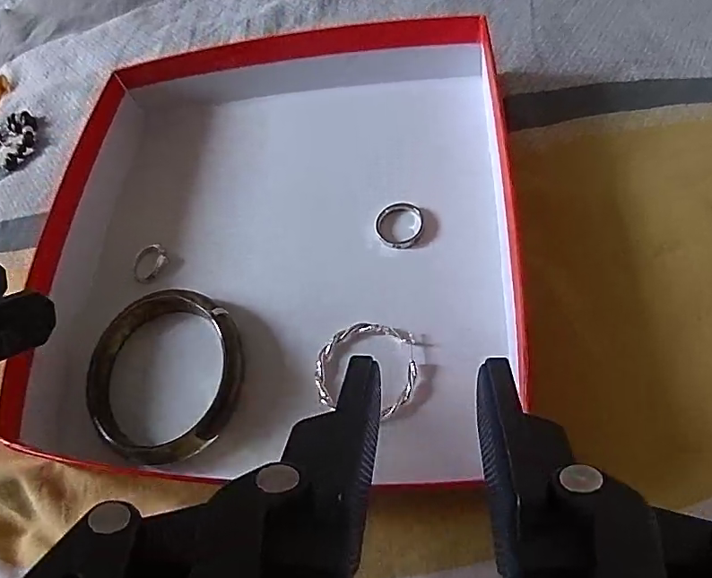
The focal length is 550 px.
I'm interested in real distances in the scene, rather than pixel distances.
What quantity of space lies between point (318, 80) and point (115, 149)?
0.117 m

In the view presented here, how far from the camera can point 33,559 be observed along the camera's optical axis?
0.186 m

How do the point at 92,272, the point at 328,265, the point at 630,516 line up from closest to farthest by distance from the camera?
1. the point at 630,516
2. the point at 328,265
3. the point at 92,272

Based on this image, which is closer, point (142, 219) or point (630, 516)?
point (630, 516)

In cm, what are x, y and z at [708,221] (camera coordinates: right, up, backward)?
(15.0, 2.6, -20.1)

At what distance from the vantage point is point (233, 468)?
20.0cm

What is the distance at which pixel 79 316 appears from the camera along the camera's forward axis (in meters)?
0.243

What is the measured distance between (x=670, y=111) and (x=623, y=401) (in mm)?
155

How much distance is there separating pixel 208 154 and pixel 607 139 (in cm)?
19.9

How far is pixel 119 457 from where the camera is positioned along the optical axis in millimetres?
208

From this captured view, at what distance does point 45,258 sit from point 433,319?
17.6cm

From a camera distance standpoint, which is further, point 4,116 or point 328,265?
point 4,116

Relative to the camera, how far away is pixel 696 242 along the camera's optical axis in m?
0.197

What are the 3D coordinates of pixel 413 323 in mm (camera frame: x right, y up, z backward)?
(22, -13, -214)

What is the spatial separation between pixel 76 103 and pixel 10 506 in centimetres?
25.2

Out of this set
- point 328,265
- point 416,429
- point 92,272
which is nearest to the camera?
point 416,429

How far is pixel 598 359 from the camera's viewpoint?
18.5cm

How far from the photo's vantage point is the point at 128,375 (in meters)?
0.226

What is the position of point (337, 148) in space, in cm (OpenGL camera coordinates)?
(-0.9, 6.7, -26.0)

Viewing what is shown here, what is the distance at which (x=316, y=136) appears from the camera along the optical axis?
10.46 inches

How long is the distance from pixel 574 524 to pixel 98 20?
463 mm

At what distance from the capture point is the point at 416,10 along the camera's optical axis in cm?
30.1

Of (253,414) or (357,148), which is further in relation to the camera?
(357,148)
